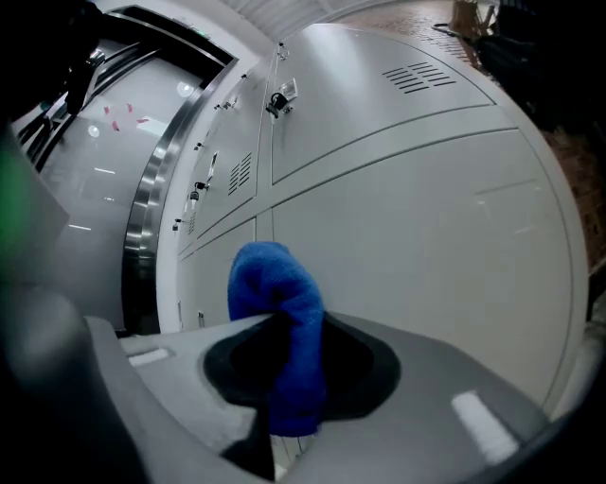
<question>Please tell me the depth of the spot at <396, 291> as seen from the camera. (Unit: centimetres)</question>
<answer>8.2 cm</answer>
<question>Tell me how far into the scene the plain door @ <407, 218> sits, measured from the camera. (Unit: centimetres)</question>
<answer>8.4 cm</answer>
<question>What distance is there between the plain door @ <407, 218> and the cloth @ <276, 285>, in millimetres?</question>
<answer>97 mm</answer>
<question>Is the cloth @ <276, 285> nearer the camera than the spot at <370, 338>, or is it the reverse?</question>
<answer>The spot at <370, 338></answer>
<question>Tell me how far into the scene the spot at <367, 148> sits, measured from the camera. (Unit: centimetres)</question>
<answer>10.5 cm</answer>
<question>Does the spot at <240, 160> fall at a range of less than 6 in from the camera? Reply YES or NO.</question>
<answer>NO</answer>
